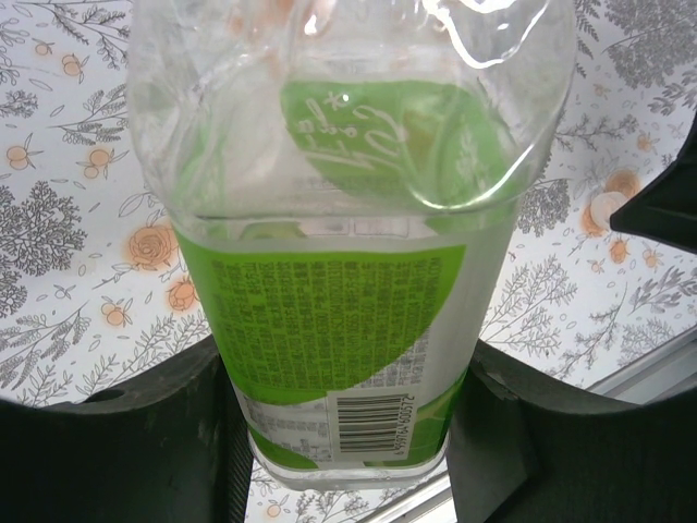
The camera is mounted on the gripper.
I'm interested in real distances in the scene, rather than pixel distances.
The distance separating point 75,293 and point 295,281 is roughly 10.8 in.
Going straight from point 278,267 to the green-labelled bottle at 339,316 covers 0.5 in.
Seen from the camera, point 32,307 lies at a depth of 10.7 in.
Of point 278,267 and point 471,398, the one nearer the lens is point 278,267.
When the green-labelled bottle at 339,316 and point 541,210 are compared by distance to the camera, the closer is the green-labelled bottle at 339,316.
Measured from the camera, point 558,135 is 14.7 in away.
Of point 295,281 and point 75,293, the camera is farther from point 75,293.
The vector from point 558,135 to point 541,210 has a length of 2.7 in.
